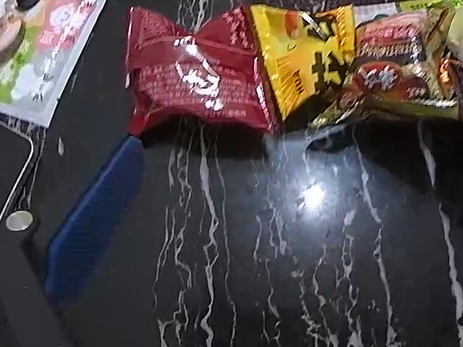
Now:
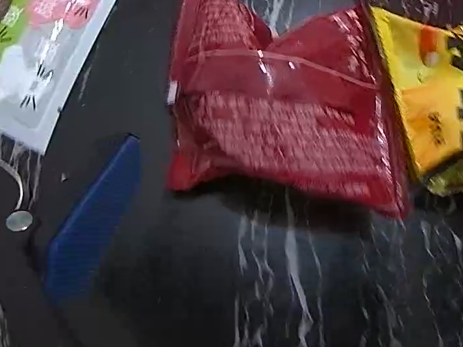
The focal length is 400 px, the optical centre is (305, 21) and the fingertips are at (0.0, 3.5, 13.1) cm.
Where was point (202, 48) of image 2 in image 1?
[139, 45]
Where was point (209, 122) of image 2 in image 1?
[144, 85]
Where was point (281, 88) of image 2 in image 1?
[185, 57]
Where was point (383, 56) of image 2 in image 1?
[259, 35]
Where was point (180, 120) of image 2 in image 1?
[135, 96]
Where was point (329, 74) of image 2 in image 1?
[217, 47]
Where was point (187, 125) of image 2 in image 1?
[137, 96]
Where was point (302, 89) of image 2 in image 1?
[200, 57]
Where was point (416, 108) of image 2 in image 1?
[286, 69]
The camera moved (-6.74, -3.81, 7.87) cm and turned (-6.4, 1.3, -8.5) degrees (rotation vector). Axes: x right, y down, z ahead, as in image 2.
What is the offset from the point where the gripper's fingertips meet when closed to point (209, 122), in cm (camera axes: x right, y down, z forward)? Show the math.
Same point in image 1: (144, 85)
Lens distortion: large, but it has little effect on this depth
Without the rotation = (144, 85) rotated by (6.4, -1.3, 8.5) degrees = (130, 15)
Shift in y = 15 − 122 = -107 px
Pixels from centre = 15 − 21 = -6 px
Depth = (focal length × move down − pixels from centre × move ahead) ÷ shift = (400 × (-3.81) − (-6) × 7.87) ÷ (-107) = (-1524 − (-47.22)) ÷ (-107) = -1476.78 ÷ (-107) = 13.8 cm
Right of the camera ≈ -3.4 cm
Down from the camera ≈ 3.6 cm
Offset = (right, down, depth) − fingertips = (-3.4, 3.6, 13.8) − (0.0, 3.5, 13.1) = (-3.4, 0.1, 0.7) cm
If I closed now, would that point be between the fingertips? maybe
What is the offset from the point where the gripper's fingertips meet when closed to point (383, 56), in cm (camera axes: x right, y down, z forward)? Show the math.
Same point in image 1: (259, 35)
Lens distortion: small
Without the rotation = (259, 35) rotated by (6.4, -1.3, 8.5) degrees = (251, -17)
Shift in x = 251 − 383 = -132 px
Pixels from centre = 251 − 305 = -54 px
Depth = (focal length × move right − pixels from centre × move ahead) ÷ shift = (400 × (-6.74) − (-54) × 7.87) ÷ (-132) = (-2696 − (-424.98)) ÷ (-132) = -2271.02 ÷ (-132) = 17.2 cm
Right of the camera = (x − centre x) × depth ÷ focal length = (383 − 305) × 17.2 ÷ 400 = 3.4 cm
Down from the camera = (y − centre y) × depth ÷ focal length = (56 − 21) × 17.2 ÷ 400 = 1.5 cm
Offset = (right, down, depth) − fingertips = (3.4, 1.5, 17.2) − (0.0, 3.5, 13.1) = (3.4, -2.0, 4.1) cm
If I closed now, would that point be between the fingertips? no
